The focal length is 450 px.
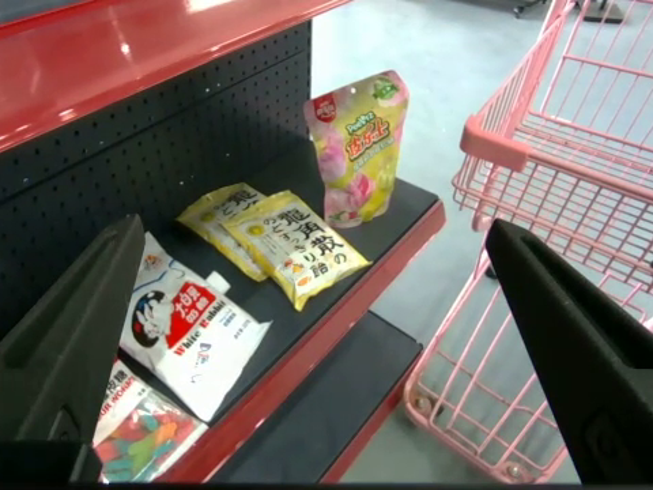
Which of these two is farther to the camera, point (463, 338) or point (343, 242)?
point (463, 338)

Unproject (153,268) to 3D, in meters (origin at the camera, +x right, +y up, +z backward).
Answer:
(-0.216, -0.030, -0.535)

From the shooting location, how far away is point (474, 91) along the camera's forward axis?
1979mm

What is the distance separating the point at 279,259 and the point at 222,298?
0.322 feet

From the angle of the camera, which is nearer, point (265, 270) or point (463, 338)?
point (265, 270)

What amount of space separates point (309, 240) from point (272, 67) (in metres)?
0.285

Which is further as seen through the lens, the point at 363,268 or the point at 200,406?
the point at 363,268

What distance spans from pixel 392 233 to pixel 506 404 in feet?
1.715

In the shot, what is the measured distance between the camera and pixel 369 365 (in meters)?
0.923

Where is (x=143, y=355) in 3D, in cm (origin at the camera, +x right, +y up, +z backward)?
(-20.0, -12.1, -46.5)

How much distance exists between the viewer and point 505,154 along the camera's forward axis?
1.573ft

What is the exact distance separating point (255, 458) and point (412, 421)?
0.310 metres

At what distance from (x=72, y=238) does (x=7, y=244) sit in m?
0.077

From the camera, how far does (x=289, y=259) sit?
0.588 metres

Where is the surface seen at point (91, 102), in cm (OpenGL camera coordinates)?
(-10.1, 6.1, -18.4)

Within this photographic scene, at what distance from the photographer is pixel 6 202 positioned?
45.5 cm

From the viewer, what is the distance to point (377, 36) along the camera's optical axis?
2.378 m

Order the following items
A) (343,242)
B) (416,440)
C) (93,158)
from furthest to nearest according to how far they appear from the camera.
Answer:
1. (416,440)
2. (343,242)
3. (93,158)

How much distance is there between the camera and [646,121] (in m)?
1.973

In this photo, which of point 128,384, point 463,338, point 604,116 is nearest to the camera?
point 128,384

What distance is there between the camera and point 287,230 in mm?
628

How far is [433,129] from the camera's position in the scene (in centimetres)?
174.8

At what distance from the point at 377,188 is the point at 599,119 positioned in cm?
175.6
